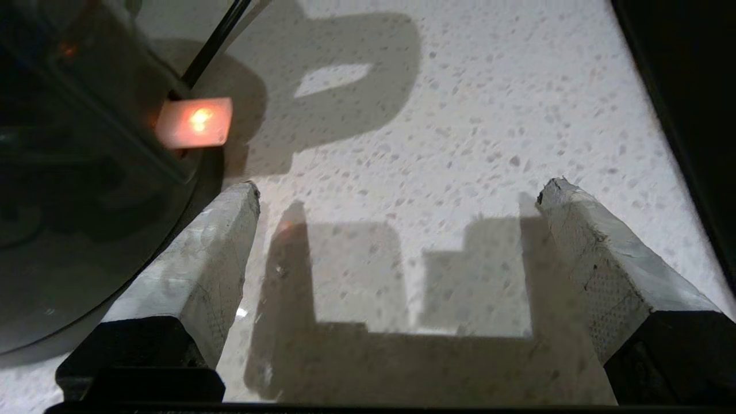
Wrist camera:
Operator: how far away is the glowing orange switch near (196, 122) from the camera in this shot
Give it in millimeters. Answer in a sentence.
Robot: Seen from the camera, the glowing orange switch near (196, 122) lies at a depth of 126 millimeters.
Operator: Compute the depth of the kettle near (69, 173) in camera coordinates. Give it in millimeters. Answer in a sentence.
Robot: The kettle near (69, 173) has a depth from the camera of 102 millimeters.
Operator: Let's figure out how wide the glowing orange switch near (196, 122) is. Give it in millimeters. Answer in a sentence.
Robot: The glowing orange switch near (196, 122) is approximately 16 millimeters in width.
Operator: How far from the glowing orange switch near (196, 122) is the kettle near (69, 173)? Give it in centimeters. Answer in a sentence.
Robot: The vector from the kettle near (69, 173) to the glowing orange switch near (196, 122) has a length of 3.9 centimeters.
